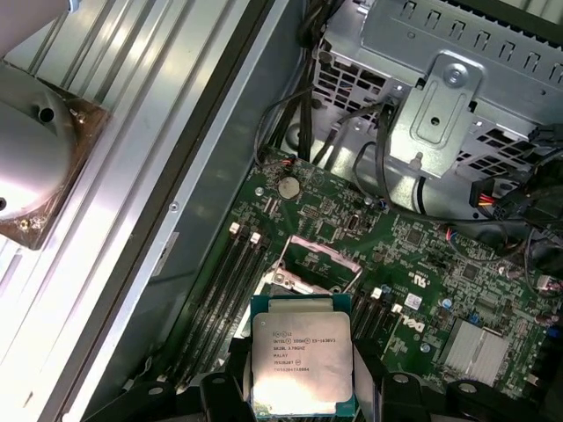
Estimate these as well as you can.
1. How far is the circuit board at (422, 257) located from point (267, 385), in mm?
220 mm
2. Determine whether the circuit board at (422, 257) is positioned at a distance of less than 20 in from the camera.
yes
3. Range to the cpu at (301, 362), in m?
0.145 m
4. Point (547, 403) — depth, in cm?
27.4 cm
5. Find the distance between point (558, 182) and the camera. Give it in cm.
23.6 cm
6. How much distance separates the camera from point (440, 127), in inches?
9.5 in
